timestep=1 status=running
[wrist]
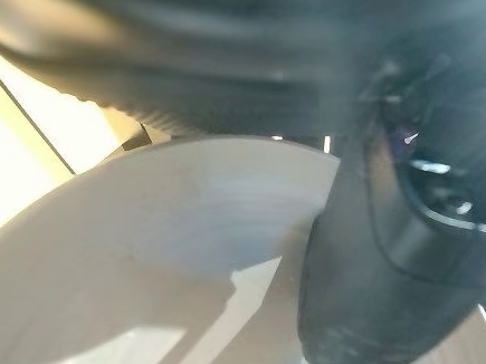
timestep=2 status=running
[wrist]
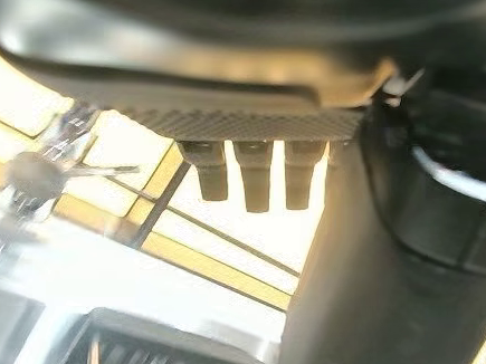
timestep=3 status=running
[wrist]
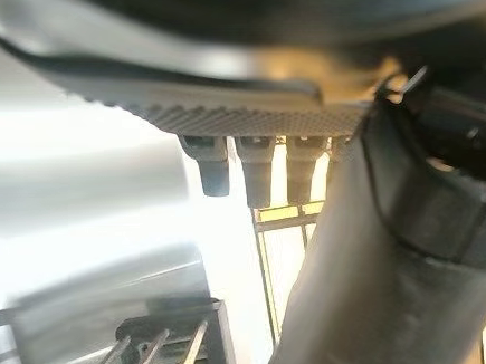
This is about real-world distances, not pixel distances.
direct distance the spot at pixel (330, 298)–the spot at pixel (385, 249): 2 centimeters
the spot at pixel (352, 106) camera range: 6 centimeters
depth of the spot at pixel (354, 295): 6 centimeters
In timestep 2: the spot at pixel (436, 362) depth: 5 centimeters
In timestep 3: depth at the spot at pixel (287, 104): 7 centimeters
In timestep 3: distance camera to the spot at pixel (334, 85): 6 centimeters
